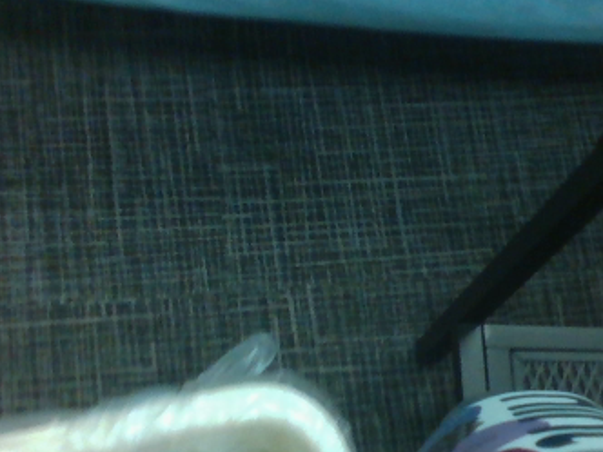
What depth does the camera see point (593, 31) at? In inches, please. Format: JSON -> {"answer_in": 35}
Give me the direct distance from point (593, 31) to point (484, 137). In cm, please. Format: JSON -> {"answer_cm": 16}
